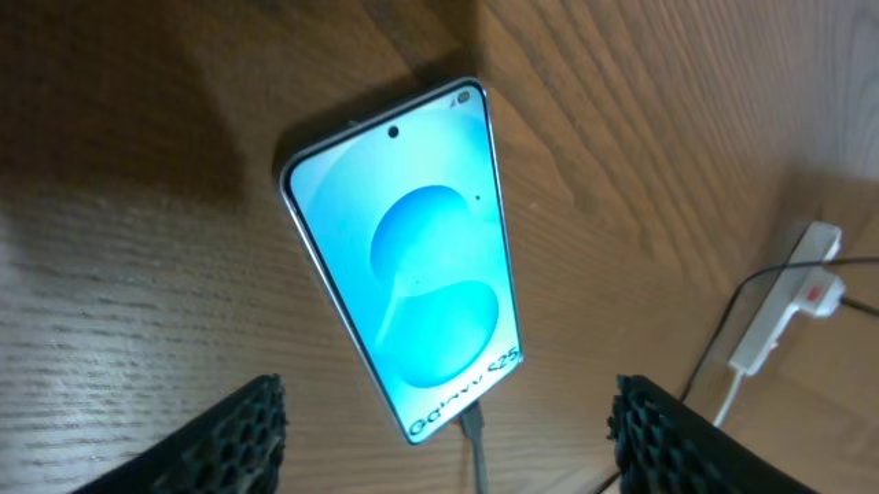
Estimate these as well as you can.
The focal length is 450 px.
Side offset from my fingertips to the phone at pixel 392,187 in inches? left by 0.6
In the wrist camera, up or down from the end effector centerline, how far is the phone at pixel 392,187 in inches? up by 1.1
How much farther forward along the tool axis is the phone at pixel 392,187 than the fingertips in inches? Number only. 2.3
